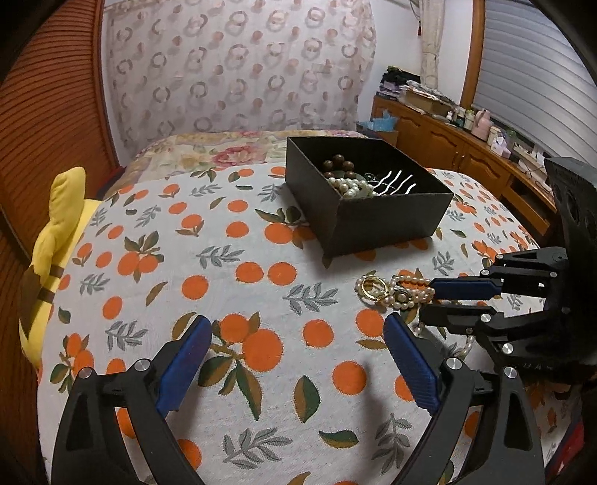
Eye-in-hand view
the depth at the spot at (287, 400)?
Looks like 10.9 centimeters.

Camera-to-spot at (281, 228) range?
Close to 20.5 centimeters.

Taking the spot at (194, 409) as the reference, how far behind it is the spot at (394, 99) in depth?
About 153.7 centimeters.

